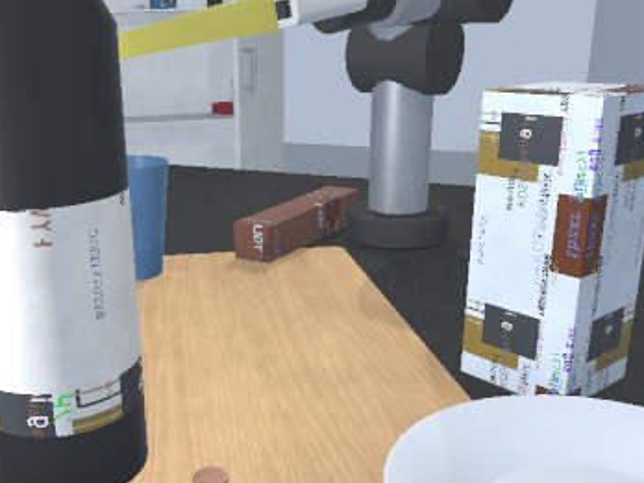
1. Nearer to camera: the spot at column 86, row 470, or the box at column 293, row 224? Answer in a sentence.
The nearer to the camera, of the spot at column 86, row 470 and the box at column 293, row 224, is the spot at column 86, row 470.
2. From where this photo was taken, how far away is the bottle at column 37, row 189? A rough figure will do. Answer in a sentence.
From the viewpoint of this photo, the bottle at column 37, row 189 is 32 centimetres away.
3. Need depth of the spot at column 483, row 239 from the camera. A rough figure will do. Answer in a sentence.
The photo places the spot at column 483, row 239 at a depth of 50 centimetres.
4. What is the depth value of the spot at column 393, row 119? A rough figure will do. Answer in a sentence.
The spot at column 393, row 119 sits 79 centimetres from the camera.
